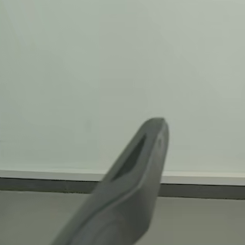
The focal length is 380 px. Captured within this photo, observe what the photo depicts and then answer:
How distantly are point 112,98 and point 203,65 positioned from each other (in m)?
0.21

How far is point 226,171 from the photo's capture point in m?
0.80

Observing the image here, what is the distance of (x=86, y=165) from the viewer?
0.95 meters

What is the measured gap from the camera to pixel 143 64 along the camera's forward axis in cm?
75.2

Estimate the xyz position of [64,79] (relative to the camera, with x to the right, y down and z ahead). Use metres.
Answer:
(-0.113, -0.089, 0.851)

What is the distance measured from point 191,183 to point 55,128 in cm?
32.8

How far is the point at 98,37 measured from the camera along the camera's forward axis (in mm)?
765

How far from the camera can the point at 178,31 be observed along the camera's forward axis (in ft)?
2.25

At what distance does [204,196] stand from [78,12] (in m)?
0.47

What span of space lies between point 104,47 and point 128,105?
127mm

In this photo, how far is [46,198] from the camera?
1.03 metres

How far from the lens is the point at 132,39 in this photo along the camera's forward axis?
735 millimetres

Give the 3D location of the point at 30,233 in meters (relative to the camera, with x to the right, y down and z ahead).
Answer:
(-0.190, 0.240, 0.933)

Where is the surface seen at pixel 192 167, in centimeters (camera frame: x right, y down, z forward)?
(14.7, 9.9, 82.8)

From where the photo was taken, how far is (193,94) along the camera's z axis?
73.7 cm

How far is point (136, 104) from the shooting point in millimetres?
807

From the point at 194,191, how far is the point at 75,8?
0.45 meters
